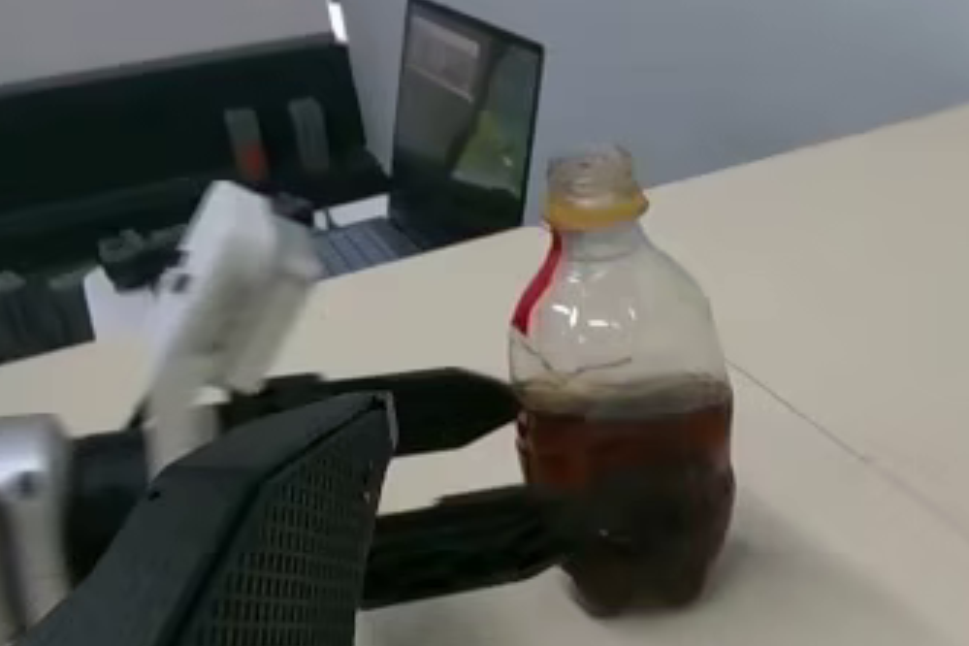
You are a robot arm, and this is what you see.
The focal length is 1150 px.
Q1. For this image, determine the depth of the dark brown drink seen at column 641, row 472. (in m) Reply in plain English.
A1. The dark brown drink seen at column 641, row 472 is at a depth of 0.347 m.

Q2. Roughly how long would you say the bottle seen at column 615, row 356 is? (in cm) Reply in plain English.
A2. The overall length of the bottle seen at column 615, row 356 works out to 14.6 cm.

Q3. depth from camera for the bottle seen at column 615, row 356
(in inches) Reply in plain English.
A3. From the lens, the bottle seen at column 615, row 356 is about 13.3 in away.

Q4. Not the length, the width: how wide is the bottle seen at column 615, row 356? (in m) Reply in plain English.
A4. Side to side, the width of the bottle seen at column 615, row 356 is about 0.064 m.

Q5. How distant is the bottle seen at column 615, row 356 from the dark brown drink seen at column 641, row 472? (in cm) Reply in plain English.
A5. The vector from the dark brown drink seen at column 641, row 472 to the bottle seen at column 615, row 356 has a length of 3.7 cm.

